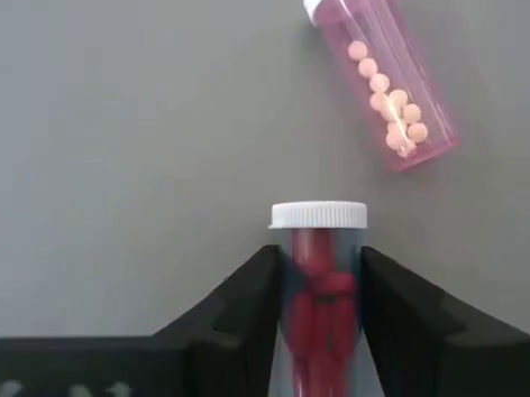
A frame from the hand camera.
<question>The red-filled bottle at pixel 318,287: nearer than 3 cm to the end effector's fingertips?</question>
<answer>Yes.</answer>
